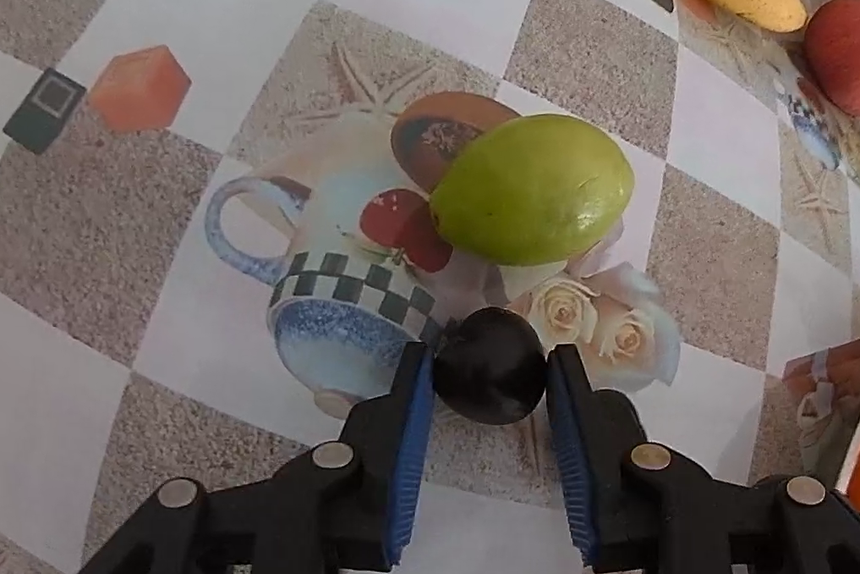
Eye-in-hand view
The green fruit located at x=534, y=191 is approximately 4.2 centimetres in width.
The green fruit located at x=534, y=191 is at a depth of 12.2 centimetres.
